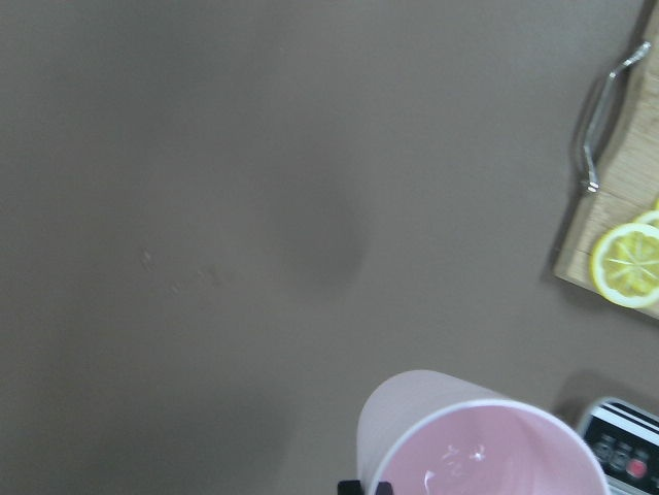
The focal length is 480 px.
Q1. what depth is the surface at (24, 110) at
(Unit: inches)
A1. Roughly 11.7 in from the viewpoint.

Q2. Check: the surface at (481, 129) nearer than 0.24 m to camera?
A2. No.

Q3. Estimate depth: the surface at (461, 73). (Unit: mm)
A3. I'd estimate 330 mm.

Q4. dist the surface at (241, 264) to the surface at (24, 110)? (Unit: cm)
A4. Just about 16.5 cm.

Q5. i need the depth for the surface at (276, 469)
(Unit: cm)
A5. Estimated at 31.9 cm.

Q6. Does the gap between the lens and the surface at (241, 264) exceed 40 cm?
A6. No.

